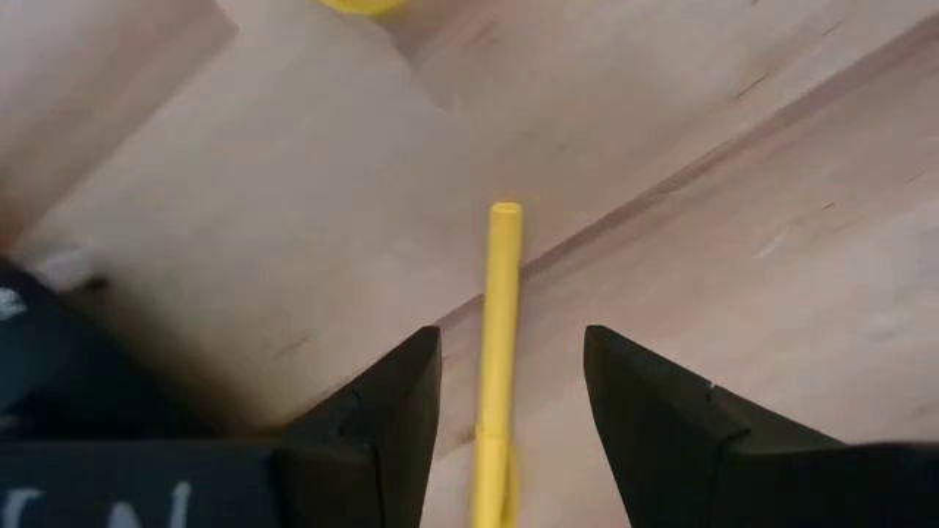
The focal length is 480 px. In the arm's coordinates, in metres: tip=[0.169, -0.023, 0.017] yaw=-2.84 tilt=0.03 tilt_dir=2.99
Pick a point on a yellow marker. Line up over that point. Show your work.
Yellow marker: pixel (496, 474)
Spot straight below the gripper: (505, 294)
Error right in the picture ~ -0.001 m
Error up in the picture ~ -0.071 m
Picture right, in the arm's axes = (cos(yaw), sin(yaw)) = (cos(-2.84), sin(-2.84)) = (-0.955, -0.297)
Picture up, in the arm's axes = (-sin(yaw), cos(yaw)) = (0.297, -0.955)
Move = error right * picture right + error up * picture up = -0.001 * (-0.955, -0.297) + (-0.071) * (0.297, -0.955) = (-0.020, 0.068) m
Target = tip + move = (0.169, -0.023) + (-0.020, 0.068) = (0.149, 0.045) m
Distance to move = sqrt((-0.020)**2 + 0.068**2) = 0.071 m
Lined up already (within 0.02 m)? 0.071 >= 0.02, so no
